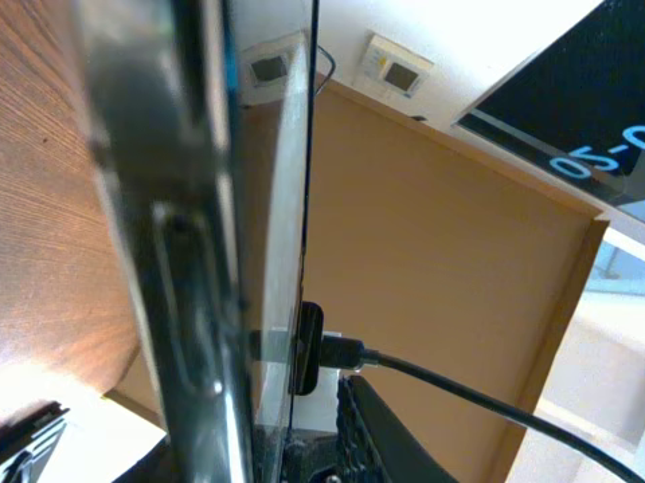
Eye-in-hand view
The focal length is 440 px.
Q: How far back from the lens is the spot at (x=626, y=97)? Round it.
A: Depth: 67 cm.
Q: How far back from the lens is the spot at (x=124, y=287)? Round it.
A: Depth: 59 cm.
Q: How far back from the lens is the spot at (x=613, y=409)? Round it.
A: Depth: 236 cm.
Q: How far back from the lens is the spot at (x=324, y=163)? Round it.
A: Depth: 96 cm.
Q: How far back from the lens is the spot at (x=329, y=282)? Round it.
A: Depth: 93 cm.
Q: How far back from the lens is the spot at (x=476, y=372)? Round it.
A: Depth: 94 cm.
